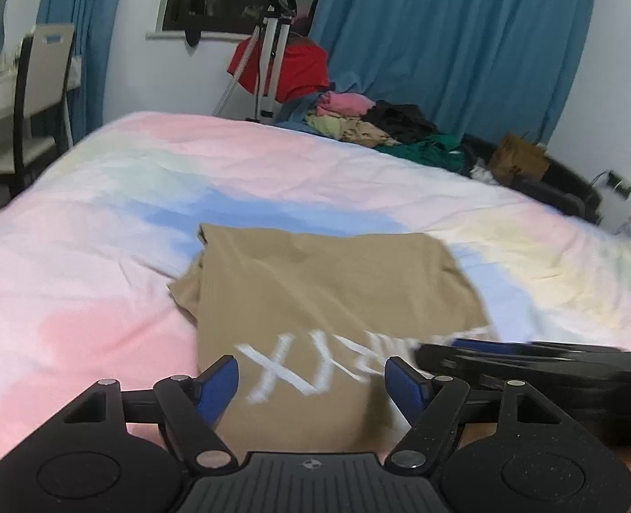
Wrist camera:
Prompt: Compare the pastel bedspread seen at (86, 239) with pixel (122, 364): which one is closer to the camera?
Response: pixel (122, 364)

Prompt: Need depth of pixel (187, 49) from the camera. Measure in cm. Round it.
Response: approx. 132 centimeters

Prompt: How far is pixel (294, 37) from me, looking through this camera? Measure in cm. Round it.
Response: approx. 108 centimeters

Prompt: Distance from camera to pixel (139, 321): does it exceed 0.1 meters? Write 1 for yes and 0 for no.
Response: 1

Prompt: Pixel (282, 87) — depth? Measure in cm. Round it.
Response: approx. 118 centimeters

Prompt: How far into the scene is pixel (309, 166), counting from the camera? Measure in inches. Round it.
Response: approx. 20 inches

